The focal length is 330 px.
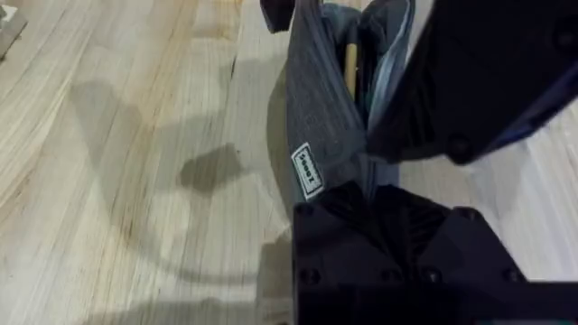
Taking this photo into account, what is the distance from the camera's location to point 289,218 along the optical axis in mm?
261

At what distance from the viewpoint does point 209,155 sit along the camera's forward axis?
27.4 centimetres

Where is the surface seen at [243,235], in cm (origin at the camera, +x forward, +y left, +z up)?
(24.9, 3.3, -5.2)

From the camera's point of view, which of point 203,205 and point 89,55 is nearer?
point 203,205

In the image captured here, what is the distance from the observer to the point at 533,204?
0.296m

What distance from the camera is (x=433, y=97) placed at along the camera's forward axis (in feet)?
0.316

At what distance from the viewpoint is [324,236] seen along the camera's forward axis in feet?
0.474

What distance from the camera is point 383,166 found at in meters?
0.188

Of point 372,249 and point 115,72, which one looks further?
point 115,72

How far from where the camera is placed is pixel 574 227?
0.956ft

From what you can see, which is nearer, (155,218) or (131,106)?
(155,218)

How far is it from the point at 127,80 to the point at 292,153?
168 millimetres

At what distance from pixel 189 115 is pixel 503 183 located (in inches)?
11.47

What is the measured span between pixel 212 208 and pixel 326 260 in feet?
0.467

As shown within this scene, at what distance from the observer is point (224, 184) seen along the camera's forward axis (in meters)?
0.265

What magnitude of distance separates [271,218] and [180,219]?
0.069 meters

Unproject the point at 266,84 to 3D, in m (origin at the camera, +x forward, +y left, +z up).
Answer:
(0.315, 0.019, 0.078)
